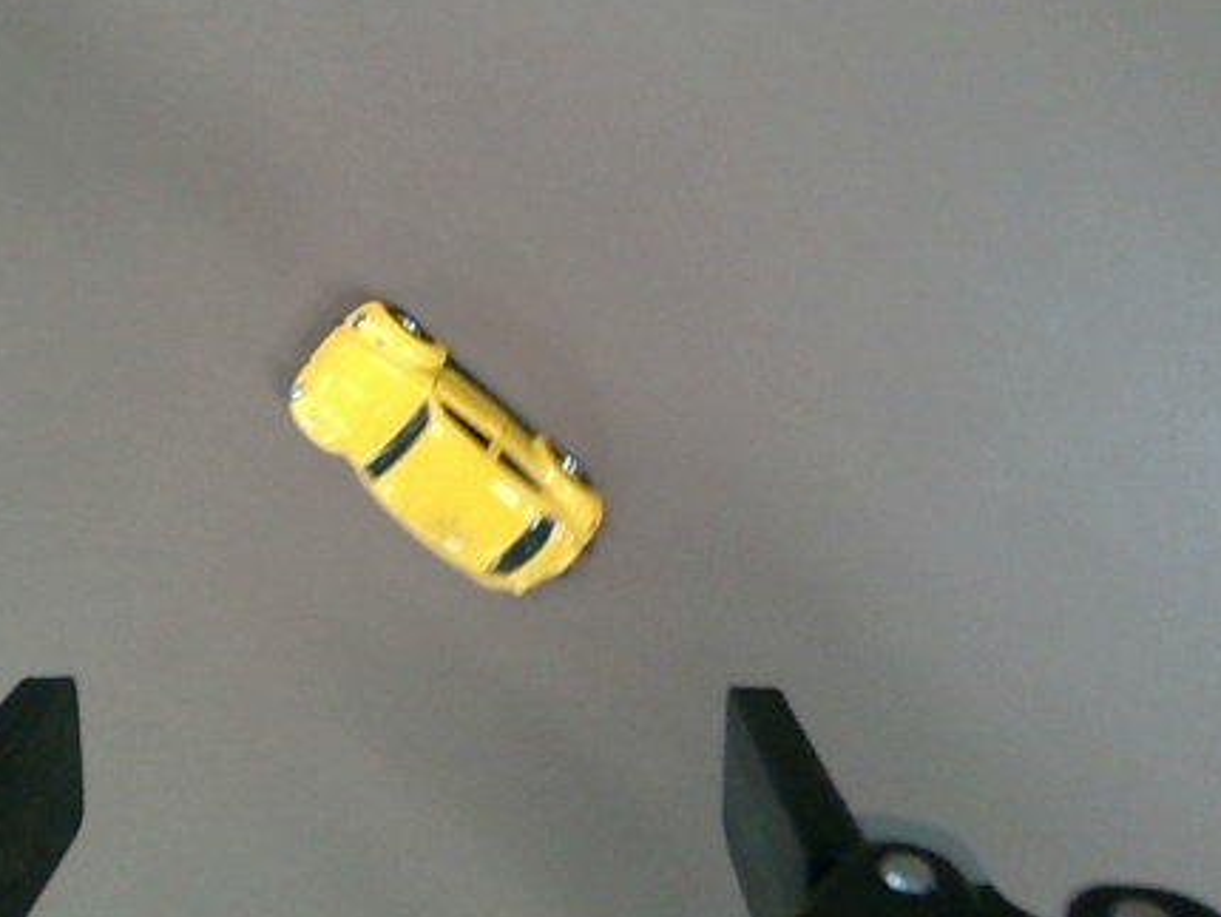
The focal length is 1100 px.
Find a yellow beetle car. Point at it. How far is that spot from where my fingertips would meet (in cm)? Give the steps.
Where the fingertips would meet: pixel (411, 708), depth ≈ 16.4 cm
Yellow beetle car: pixel (481, 486), depth ≈ 32.7 cm
Ahead = object depth − fingertip depth = 32.7 − 16.4 = 16.3 cm
Right of the fingertips ≈ 1.0 cm
Down from the fingertips ≈ -0.7 cm
Distance = √(ahead² + right² + down²) = √(16.3² + 1.0² + (-0.7)²) = 16.3 cm
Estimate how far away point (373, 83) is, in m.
0.339
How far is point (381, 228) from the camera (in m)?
0.348
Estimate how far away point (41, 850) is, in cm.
13.7
